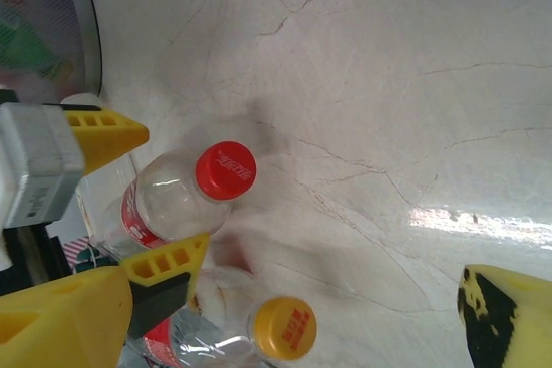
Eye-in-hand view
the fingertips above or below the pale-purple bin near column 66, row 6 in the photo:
below
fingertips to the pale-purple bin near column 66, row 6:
0.41 metres
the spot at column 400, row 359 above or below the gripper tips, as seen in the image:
below
